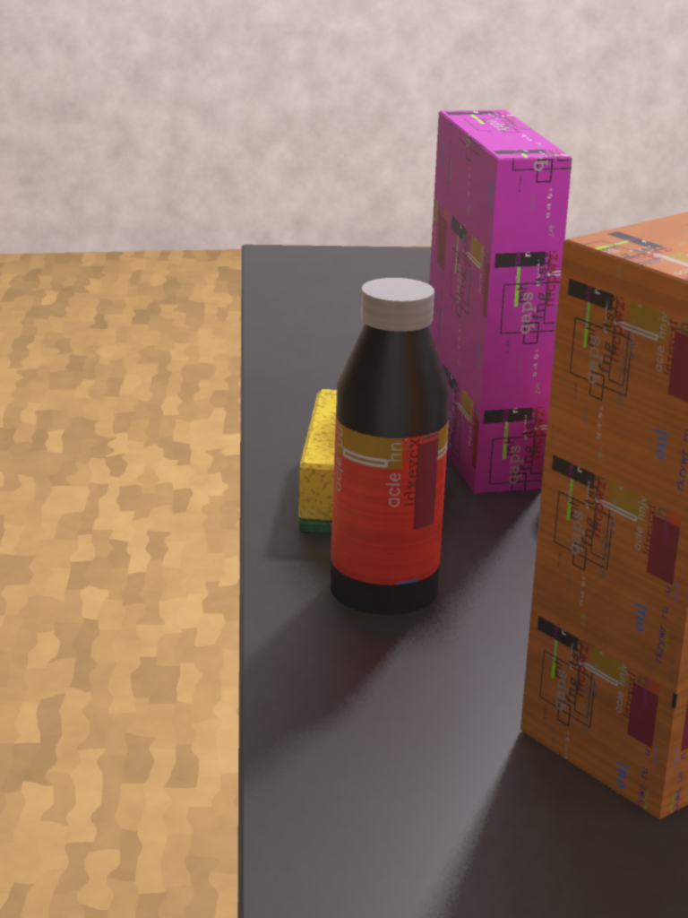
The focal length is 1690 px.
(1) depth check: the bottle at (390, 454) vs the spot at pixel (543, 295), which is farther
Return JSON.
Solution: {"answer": "spot at pixel (543, 295)"}
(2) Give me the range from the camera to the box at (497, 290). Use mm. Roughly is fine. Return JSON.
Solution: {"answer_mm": 805}
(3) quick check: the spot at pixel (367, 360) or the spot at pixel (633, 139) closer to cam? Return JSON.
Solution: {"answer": "spot at pixel (367, 360)"}
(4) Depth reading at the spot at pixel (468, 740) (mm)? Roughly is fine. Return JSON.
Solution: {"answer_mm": 647}
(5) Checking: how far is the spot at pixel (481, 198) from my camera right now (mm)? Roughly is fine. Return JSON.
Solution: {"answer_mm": 805}
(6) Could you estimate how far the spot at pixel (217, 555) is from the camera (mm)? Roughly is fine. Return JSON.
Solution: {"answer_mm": 2285}
